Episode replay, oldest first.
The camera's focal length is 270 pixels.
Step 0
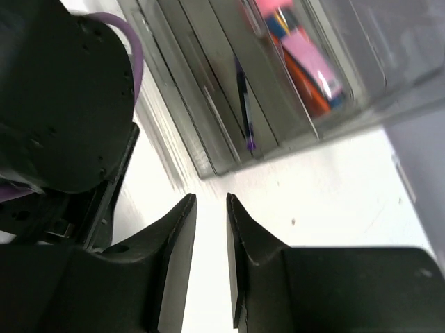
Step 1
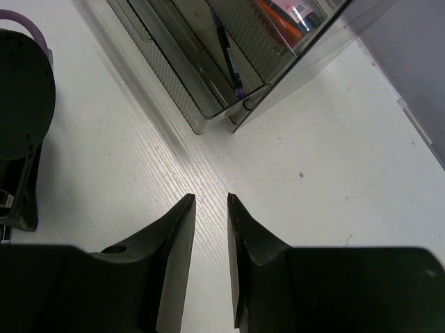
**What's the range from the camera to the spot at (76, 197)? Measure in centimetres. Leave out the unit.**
28.9

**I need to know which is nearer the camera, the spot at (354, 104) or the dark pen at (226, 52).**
dark pen at (226, 52)

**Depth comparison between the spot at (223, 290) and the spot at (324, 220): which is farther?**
spot at (324, 220)

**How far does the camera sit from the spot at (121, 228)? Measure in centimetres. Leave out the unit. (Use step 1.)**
29.4

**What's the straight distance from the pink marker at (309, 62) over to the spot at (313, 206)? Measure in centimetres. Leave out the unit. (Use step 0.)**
22.4

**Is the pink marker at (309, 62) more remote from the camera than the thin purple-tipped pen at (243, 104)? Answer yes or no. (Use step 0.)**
no

